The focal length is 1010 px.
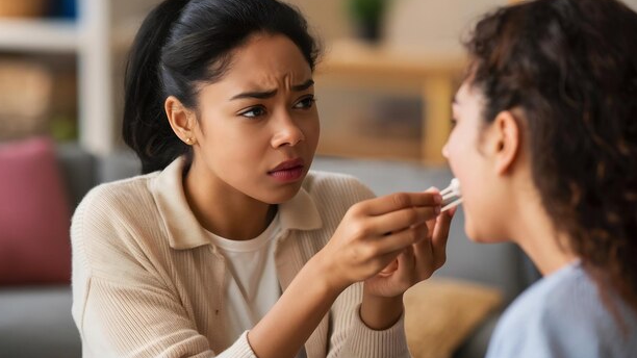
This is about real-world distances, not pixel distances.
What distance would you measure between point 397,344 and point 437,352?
1055 mm

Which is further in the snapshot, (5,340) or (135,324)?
(5,340)

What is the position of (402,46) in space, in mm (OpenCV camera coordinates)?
(418, -663, 5062)

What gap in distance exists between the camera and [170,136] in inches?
71.0

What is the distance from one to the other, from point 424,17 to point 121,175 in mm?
2422

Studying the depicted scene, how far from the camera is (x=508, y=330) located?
1124 mm

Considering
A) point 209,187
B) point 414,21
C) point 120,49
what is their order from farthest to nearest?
point 414,21 → point 120,49 → point 209,187

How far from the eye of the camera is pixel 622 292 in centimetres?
112

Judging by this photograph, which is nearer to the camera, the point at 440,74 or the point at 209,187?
the point at 209,187

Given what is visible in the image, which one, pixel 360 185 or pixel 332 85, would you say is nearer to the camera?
pixel 360 185

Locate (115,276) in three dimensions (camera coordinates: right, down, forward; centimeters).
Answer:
(-32, 15, 160)

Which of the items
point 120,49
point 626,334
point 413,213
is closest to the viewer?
point 626,334

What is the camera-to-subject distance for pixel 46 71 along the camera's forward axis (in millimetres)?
4166

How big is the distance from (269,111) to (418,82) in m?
3.32

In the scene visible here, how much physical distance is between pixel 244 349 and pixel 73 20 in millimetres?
3002

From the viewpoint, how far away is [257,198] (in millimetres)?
1624

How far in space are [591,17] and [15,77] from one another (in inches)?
129

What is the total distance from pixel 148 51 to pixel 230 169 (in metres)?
0.27

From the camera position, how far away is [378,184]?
315 cm

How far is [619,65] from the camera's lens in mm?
1141

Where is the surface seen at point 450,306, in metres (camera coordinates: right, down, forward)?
(0.36, 0.35, 2.80)

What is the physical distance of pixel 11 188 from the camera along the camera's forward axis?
3167 mm

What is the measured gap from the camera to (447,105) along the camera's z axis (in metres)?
4.63
